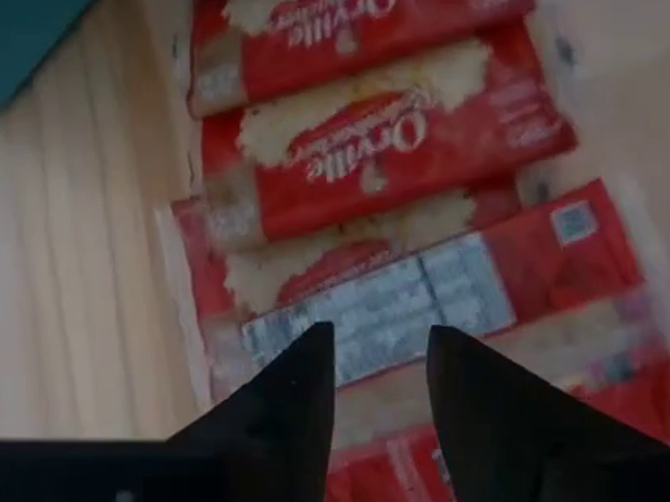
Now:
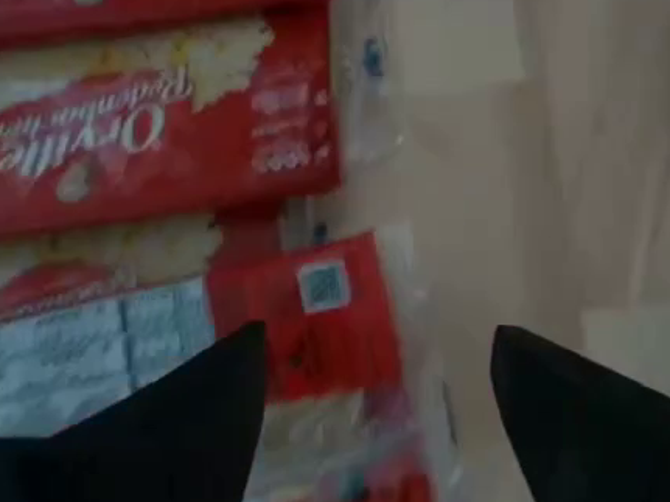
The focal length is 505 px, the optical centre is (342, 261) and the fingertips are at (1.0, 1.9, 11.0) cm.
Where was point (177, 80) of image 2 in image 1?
[425, 93]
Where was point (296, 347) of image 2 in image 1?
[560, 272]
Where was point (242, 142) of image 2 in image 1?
[493, 129]
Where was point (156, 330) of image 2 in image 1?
[450, 274]
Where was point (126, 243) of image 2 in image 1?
[400, 220]
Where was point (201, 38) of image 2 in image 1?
[432, 60]
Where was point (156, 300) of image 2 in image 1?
[445, 253]
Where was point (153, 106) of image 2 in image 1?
[414, 115]
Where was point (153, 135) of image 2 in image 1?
[420, 136]
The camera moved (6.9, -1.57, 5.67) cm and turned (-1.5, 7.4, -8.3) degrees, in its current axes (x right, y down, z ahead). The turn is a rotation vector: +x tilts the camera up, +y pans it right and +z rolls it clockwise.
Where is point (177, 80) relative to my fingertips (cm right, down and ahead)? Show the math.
In image 1: (425, 93)
Lens distortion: small
With the camera's turn undone = (425, 93) rotated by (1.5, -7.4, 8.3) degrees = (384, 90)
Parallax in x = 384 − 177 = 207 px
Pixels from centre = 384 − 342 = 42 px
Depth = (focal length × move right − pixels from centre × move ahead) ÷ parallax = (505 × 6.9 − 42 × 5.67) ÷ 207 = (3484.5 − 238.14) ÷ 207 = 3246.36 ÷ 207 = 15.7 cm
Right of the camera = (x − centre x) × depth ÷ focal length = (177 − 342) × 15.7 ÷ 505 = -5.1 cm
Down from the camera = (y − centre y) × depth ÷ focal length = (80 − 261) × 15.7 ÷ 505 = -5.6 cm
From the fingertips = (right, down, depth) − fingertips = (-5.1, -5.6, 15.7) − (1.0, 1.9, 11.0) = (-6.1, -7.5, 4.7) cm
Between the fingers? no
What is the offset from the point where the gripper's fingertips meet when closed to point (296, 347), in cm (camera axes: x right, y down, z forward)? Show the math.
In image 1: (560, 272)
Lens distortion: small
With the camera's turn undone = (560, 272) rotated by (1.5, -7.4, 8.3) degrees = (484, 284)
Parallax in x = 484 − 296 = 188 px
Pixels from centre = 484 − 342 = 142 px
Depth = (focal length × move right − pixels from centre × move ahead) ÷ parallax = (505 × 6.9 − 142 × 5.67) ÷ 188 = (3484.5 − 805.14) ÷ 188 = 2679.36 ÷ 188 = 14.3 cm
Right of the camera = (x − centre x) × depth ÷ focal length = (296 − 342) × 14.3 ÷ 505 = -1.3 cm
Down from the camera = (y − centre y) × depth ÷ focal length = (347 − 261) × 14.3 ÷ 505 = 2.4 cm
From the fingertips = (right, down, depth) − fingertips = (-1.3, 2.4, 14.3) − (1.0, 1.9, 11.0) = (-2.3, 0.5, 3.3) cm
Between the fingers? no
